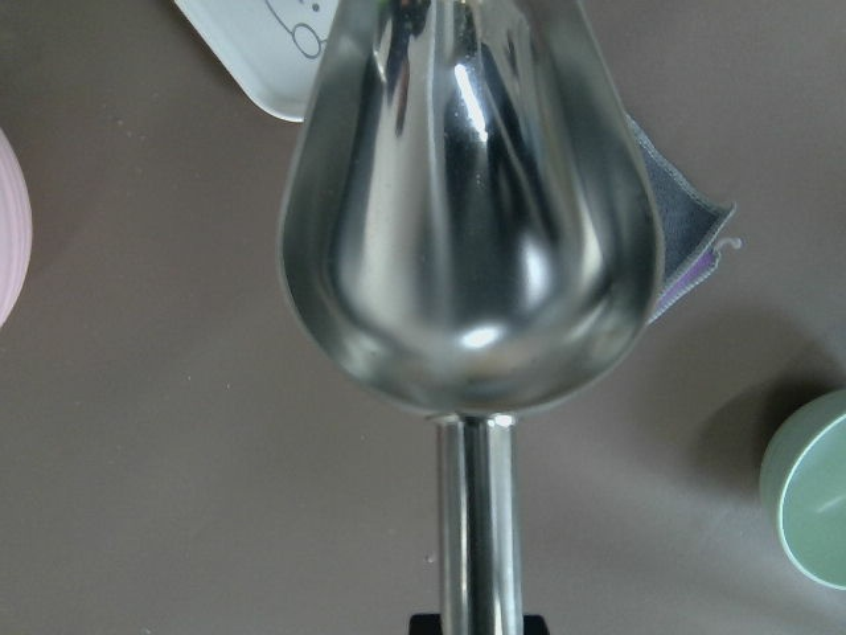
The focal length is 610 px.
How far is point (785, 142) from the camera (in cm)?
36.2
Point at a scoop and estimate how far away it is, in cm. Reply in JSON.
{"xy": [471, 244], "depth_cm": 10.7}
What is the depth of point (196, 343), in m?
0.365
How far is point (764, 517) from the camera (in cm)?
42.8
